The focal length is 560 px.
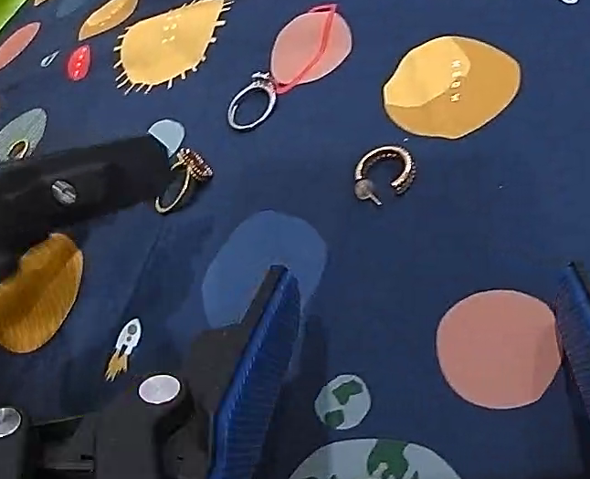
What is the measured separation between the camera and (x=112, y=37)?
0.964 ft

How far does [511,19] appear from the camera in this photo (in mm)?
177

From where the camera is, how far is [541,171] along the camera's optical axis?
144 mm

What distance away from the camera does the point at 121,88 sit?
0.260 metres

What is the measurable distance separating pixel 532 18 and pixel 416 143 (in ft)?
0.215

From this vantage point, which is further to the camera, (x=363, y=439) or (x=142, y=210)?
(x=142, y=210)

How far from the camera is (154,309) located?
178 millimetres

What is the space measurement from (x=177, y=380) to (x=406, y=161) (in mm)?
104

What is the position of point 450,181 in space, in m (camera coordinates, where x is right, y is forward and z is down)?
(0.044, 0.155, -0.016)

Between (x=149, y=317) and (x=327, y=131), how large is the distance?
0.085 m

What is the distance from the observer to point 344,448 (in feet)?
0.430

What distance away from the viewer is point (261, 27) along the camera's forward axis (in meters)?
0.237

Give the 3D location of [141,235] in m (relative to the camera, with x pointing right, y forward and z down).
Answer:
(-0.055, 0.199, 0.000)

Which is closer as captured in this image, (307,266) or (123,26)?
(307,266)

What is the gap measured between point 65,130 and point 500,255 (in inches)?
8.56

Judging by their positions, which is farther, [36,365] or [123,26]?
[123,26]

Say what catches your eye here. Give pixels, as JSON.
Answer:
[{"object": "gold ring", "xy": [182, 178]}, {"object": "gold hoop earring", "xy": [384, 171]}, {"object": "silver ring", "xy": [250, 102]}]

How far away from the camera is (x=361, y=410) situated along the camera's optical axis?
5.28 inches
